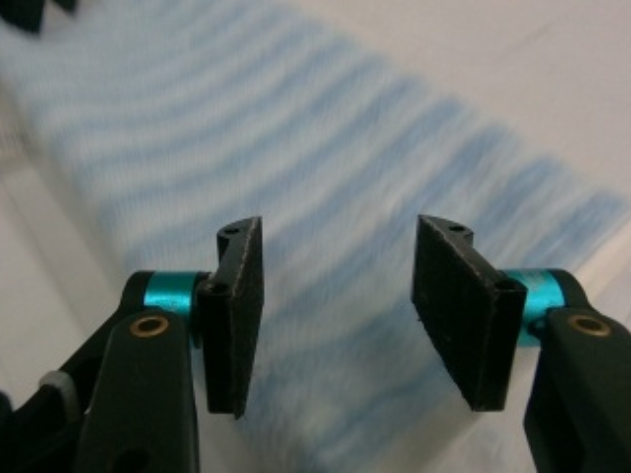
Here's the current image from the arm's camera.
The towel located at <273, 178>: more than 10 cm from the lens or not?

yes

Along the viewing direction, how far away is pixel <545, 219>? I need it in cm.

15.6 cm

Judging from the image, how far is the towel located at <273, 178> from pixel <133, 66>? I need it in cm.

10.6 cm

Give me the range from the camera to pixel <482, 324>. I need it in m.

0.073 m

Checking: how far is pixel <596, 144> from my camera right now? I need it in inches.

7.1 in

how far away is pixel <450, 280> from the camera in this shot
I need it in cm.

8.5 cm

